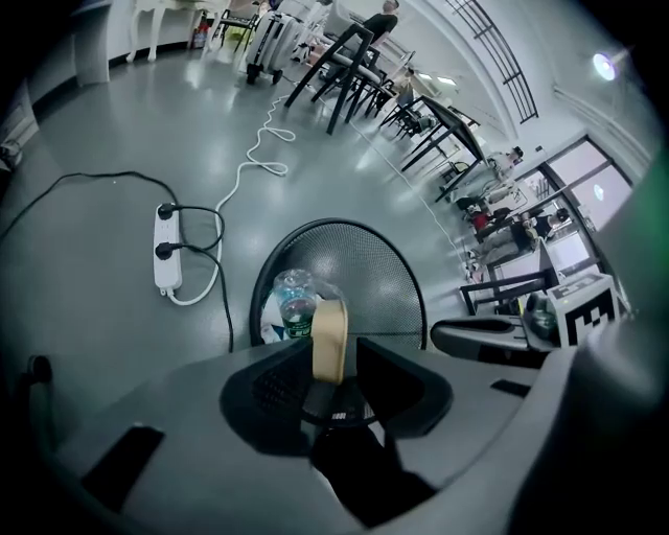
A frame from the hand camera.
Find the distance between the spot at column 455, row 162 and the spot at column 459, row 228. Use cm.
260.8 cm
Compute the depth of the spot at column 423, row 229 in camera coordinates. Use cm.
105.7 cm
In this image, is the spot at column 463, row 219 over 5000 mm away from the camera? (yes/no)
No
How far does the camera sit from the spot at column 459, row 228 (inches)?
77.9 in
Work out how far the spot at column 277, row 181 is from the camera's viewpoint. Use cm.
48.8 cm
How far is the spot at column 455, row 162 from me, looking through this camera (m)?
3.020 m
